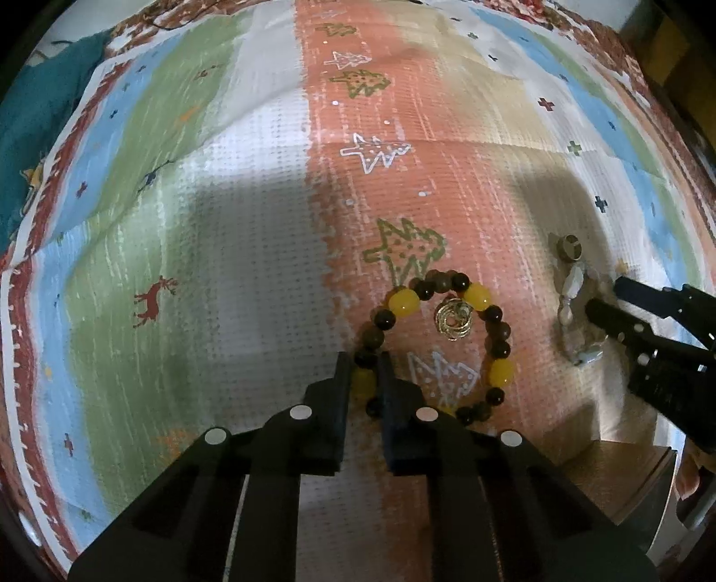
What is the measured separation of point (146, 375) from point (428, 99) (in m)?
0.260

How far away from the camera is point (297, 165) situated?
0.144 meters

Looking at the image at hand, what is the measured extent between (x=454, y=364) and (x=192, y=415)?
0.130 metres

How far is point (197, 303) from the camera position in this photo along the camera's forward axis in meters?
0.121

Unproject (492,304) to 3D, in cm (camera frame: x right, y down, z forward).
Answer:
(6.7, 0.4, 13.1)

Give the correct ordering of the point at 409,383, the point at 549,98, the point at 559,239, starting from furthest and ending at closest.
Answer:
the point at 549,98
the point at 559,239
the point at 409,383

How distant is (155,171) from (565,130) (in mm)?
336

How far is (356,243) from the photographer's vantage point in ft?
0.441

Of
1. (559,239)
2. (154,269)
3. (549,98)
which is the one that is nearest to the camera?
(154,269)

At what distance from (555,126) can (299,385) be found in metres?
0.291

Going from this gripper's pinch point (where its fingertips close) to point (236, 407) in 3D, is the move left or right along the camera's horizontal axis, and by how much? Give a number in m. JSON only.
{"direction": "left", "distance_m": 0.058}

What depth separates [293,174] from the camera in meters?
0.142

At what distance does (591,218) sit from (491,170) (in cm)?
9.6

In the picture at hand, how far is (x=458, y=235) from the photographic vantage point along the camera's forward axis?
0.139 m

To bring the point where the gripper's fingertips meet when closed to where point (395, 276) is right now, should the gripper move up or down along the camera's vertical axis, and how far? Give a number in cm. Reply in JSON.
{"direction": "up", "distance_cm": 4.4}

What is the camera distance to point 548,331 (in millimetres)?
129

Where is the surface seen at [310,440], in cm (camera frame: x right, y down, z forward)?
(-1.5, 4.1, 7.0)

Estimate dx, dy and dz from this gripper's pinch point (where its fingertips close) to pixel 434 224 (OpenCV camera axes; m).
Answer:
(0.038, -0.072, 0.009)

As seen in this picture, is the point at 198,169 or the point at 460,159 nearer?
the point at 198,169

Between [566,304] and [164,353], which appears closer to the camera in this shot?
[164,353]

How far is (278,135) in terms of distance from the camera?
0.467 feet

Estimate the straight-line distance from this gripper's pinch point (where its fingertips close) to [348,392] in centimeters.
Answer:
3.7

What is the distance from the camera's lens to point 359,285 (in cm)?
12.9

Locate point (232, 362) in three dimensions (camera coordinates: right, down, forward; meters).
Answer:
(-0.061, 0.031, 0.115)

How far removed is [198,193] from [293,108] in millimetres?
79

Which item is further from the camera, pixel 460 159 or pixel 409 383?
pixel 460 159

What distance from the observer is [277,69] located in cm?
16.9
